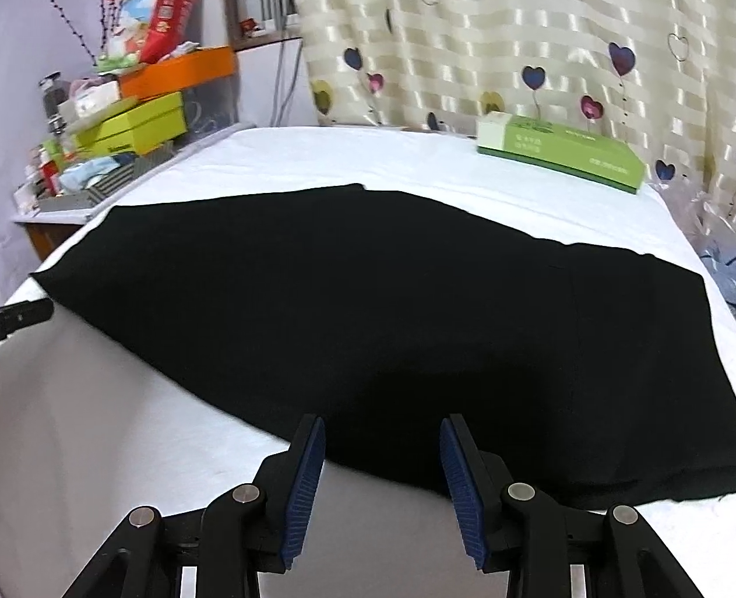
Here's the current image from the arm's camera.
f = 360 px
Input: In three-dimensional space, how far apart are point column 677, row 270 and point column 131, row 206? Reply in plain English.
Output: The distance separating point column 677, row 270 and point column 131, row 206 is roughly 57.6 cm.
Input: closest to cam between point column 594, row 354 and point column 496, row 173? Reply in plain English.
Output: Measured from the camera, the closer of point column 594, row 354 and point column 496, row 173 is point column 594, row 354.
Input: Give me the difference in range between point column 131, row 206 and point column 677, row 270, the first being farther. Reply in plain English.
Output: Point column 131, row 206 sits deeper in the scene than point column 677, row 270, by 20.1 cm.
